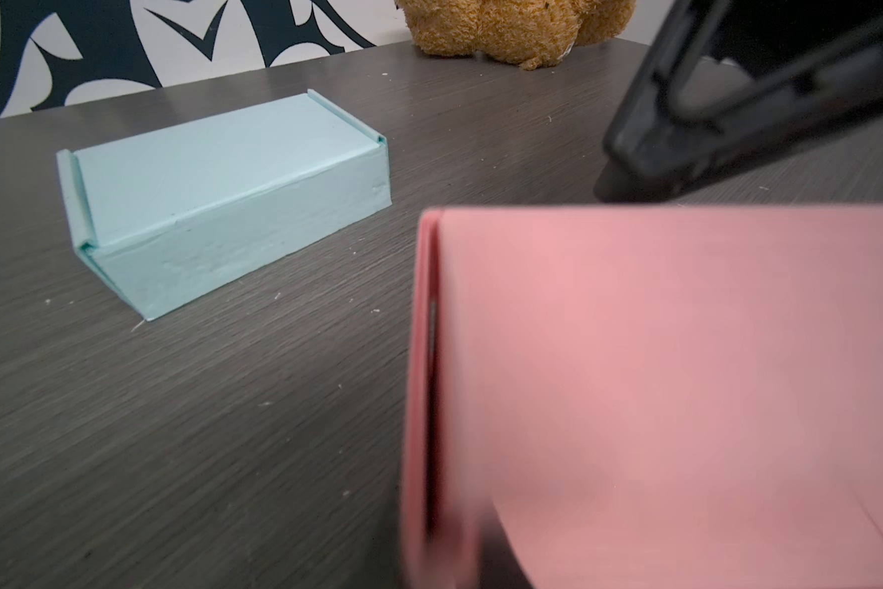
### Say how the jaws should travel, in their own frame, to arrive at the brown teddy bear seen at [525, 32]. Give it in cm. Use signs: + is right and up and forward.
(11.2, 15.8, 40.3)

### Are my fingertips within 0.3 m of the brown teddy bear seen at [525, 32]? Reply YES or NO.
NO.

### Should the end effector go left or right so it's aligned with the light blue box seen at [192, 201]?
left

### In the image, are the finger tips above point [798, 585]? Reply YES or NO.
YES.

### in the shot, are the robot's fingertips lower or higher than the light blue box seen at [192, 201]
Lower.

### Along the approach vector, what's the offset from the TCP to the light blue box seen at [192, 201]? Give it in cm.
10.0

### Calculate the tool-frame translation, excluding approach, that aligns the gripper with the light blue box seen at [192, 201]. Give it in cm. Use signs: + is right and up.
(-11.3, 5.0)

